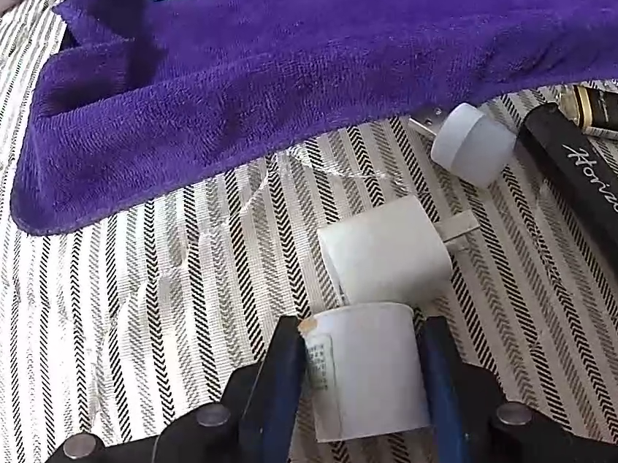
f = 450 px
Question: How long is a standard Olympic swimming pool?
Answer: 50 metres

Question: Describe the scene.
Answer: A dark gripper is around a white block-like object on a striped fabric surface, with more white plug-like items nearby. A fuzzy purple cloth lies across the top, and a black object with light lettering is at the right.

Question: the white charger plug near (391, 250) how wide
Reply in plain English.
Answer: 2.8 centimeters wide.

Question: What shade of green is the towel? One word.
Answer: Purple

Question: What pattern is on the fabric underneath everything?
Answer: It has dark and greyish zigzag stripes on a pale background.

